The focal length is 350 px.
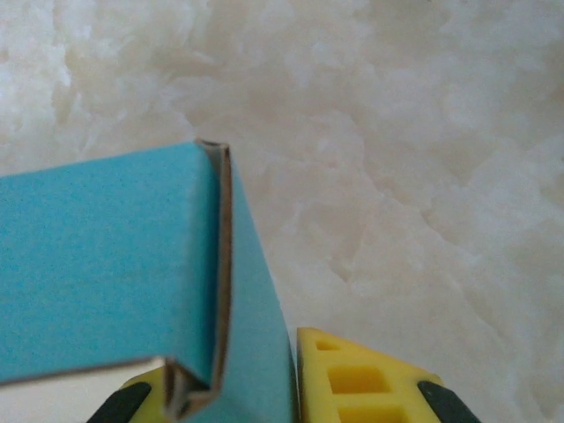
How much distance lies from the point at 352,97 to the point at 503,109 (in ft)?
0.227

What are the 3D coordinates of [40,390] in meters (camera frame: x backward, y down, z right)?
(-0.158, 0.081, -0.112)

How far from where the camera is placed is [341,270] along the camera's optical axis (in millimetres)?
151

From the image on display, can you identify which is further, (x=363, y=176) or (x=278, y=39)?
(x=278, y=39)

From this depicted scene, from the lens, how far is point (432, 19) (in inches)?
6.92

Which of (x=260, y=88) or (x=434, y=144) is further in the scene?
(x=260, y=88)

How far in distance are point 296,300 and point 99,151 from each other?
13.4 centimetres

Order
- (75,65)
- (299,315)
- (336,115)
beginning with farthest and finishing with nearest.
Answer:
(75,65), (336,115), (299,315)

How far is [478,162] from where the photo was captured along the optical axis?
0.502 ft

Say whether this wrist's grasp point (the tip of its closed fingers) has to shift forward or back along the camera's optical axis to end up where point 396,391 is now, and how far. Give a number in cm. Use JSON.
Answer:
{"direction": "back", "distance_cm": 3.2}

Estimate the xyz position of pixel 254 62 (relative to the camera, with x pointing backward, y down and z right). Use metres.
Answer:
(-0.187, -0.083, -0.015)

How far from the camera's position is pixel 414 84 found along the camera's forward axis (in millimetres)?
168

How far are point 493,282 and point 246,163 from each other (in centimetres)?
12.0

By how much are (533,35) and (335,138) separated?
0.107 m

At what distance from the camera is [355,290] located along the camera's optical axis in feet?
0.484

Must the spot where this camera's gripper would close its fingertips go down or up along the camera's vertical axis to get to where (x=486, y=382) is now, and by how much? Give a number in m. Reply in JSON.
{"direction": "down", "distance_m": 0.028}

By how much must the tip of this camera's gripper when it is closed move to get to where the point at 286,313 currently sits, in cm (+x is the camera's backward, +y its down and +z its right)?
(-5.6, 0.7, 0.1)

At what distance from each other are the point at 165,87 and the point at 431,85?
140 millimetres

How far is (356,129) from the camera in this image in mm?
167

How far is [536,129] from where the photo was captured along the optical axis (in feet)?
0.500

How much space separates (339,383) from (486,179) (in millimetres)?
122

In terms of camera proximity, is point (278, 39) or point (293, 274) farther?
point (278, 39)

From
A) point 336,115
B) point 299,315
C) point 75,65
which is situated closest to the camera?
point 299,315

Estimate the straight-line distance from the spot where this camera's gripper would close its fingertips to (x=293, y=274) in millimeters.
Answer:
61

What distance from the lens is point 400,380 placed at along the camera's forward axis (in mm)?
64

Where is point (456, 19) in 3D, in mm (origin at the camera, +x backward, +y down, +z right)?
(-173, -99, 88)

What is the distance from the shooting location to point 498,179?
0.491 ft
